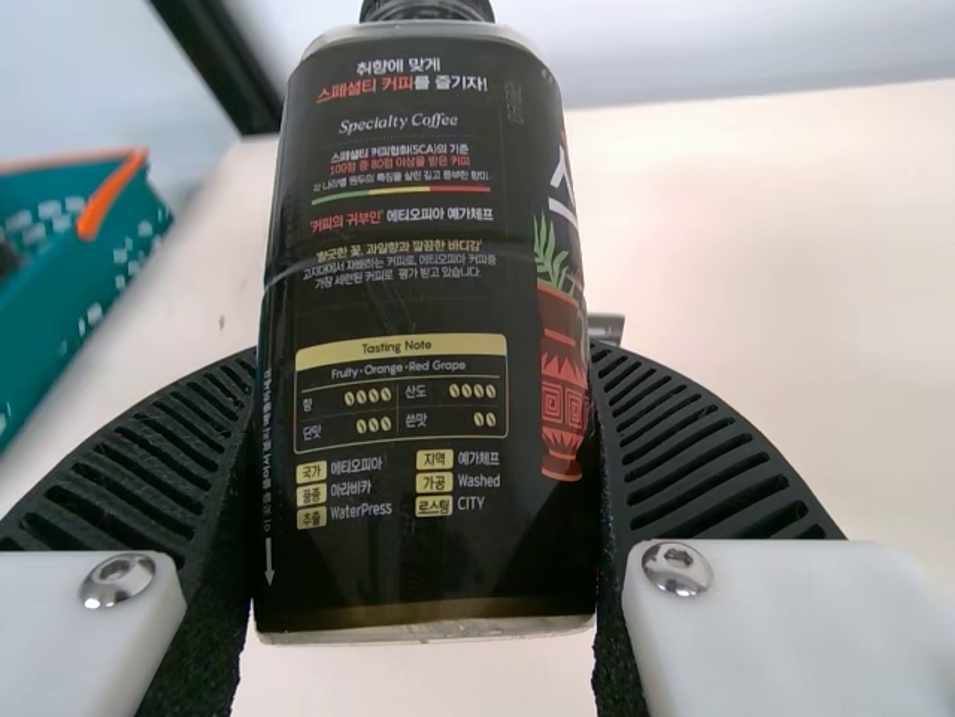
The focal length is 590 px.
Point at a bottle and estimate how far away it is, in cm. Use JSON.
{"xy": [426, 493], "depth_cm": 8.2}
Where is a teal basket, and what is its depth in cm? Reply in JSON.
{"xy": [84, 220], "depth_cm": 45.7}
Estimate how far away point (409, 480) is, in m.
0.083
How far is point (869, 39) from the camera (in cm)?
40.0
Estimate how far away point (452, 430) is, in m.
0.085
